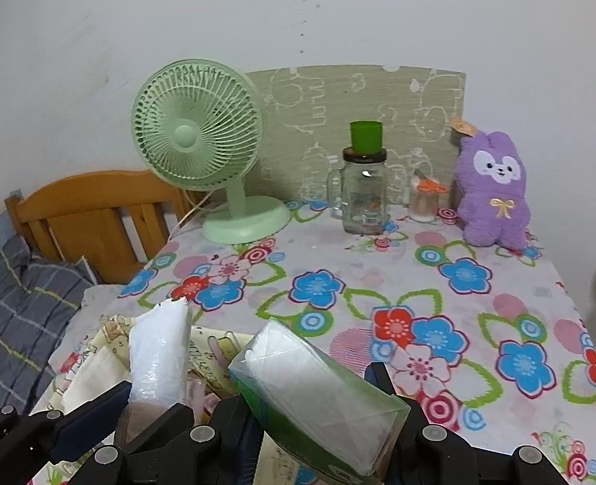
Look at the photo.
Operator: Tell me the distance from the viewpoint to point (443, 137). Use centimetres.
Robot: 55.5 centimetres.
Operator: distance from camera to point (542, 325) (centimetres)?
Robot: 31.8 centimetres.
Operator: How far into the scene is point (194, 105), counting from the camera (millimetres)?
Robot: 403 millimetres.
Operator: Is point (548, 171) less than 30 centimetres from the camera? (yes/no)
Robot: No.
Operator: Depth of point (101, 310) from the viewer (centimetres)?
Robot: 57.3 centimetres.
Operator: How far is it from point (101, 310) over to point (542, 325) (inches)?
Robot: 30.1 inches.
